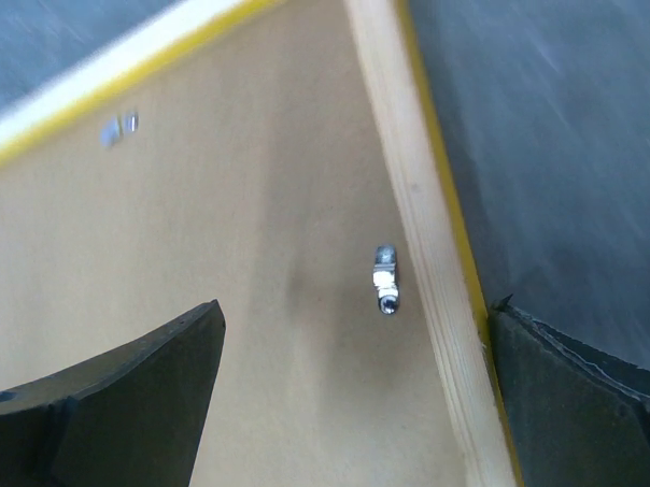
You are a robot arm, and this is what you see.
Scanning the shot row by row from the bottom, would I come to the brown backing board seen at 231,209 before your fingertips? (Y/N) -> N.
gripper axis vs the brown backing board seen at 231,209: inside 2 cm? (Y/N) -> N.
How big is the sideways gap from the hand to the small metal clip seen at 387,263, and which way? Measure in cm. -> It comes to 1.2 cm to the right.
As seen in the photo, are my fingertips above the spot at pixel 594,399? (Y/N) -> Y.
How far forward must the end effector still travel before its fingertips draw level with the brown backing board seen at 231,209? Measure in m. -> 0.057 m in the pointing direction.
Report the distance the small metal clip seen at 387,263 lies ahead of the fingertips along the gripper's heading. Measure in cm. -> Estimated 2.0 cm.
